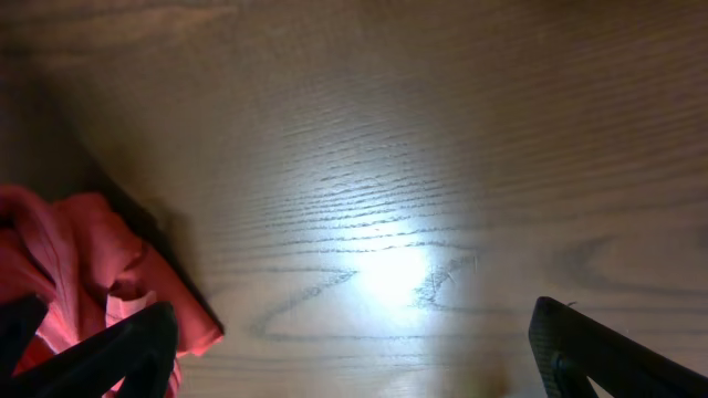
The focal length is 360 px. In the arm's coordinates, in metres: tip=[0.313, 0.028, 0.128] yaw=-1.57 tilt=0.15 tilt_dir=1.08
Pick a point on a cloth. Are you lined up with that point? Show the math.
Cloth: at (77, 261)
Where the gripper would land: (382, 175)
Error right in the picture: about -0.196 m
Error up in the picture: about -0.056 m
Picture right, in the arm's axes = (cos(yaw), sin(yaw)) = (cos(-1.57), sin(-1.57)) = (0.001, -1.000)
Picture up, in the arm's axes = (-sin(yaw), cos(yaw)) = (1.000, 0.001)
Move = error right * picture right + error up * picture up = -0.196 * (0.001, -1.000) + (-0.056) * (1.000, 0.001) = (-0.056, 0.196) m
Goal = tip + move = (0.313, 0.028) + (-0.056, 0.196) = (0.257, 0.224) m
Distance to move = sqrt((-0.056)^2 + 0.196^2) = 0.204 m
Lined up (within 0.02 m)? 0.204 >= 0.02, so no
